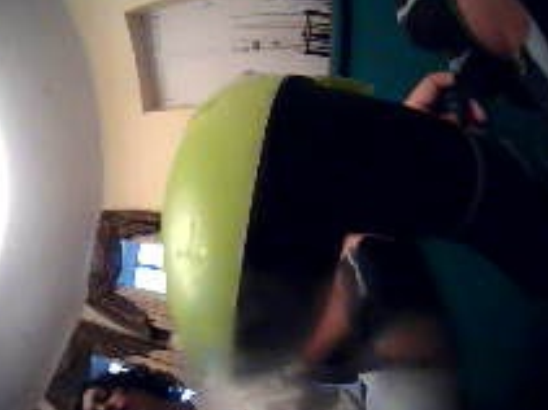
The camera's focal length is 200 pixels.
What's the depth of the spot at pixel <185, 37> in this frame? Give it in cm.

243.1

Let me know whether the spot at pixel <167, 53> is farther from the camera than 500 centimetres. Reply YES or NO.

NO

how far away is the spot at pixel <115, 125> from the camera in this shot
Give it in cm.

267.3

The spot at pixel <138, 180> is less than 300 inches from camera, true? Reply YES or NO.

YES

